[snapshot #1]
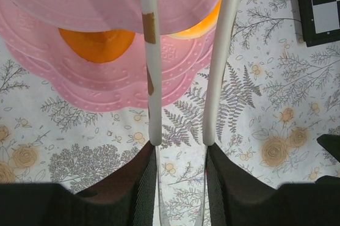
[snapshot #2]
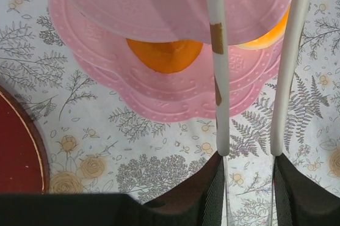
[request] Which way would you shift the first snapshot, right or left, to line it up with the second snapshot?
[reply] right
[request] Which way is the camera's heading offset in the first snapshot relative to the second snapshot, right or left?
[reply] right
